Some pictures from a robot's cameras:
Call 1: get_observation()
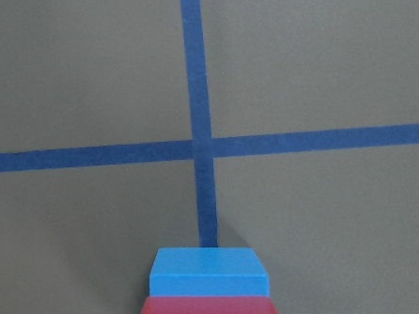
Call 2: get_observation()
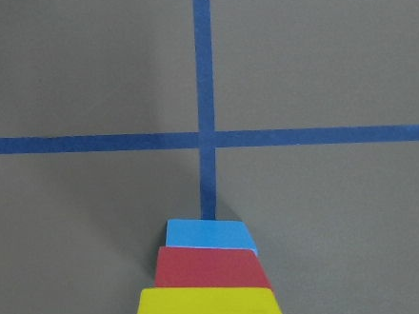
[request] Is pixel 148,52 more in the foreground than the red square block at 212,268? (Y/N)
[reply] N.
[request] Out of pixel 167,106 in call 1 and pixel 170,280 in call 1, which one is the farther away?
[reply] pixel 167,106 in call 1
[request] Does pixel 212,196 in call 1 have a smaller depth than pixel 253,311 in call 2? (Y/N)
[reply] N.
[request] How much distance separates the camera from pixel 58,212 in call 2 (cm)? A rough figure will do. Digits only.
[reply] 27
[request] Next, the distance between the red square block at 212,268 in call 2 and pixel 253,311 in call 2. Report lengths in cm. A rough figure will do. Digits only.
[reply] 5
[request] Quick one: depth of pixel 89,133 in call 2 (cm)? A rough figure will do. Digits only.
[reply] 26
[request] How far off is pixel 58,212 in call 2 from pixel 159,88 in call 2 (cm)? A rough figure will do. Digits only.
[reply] 10
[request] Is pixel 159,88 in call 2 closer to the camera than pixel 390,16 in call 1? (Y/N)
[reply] N.
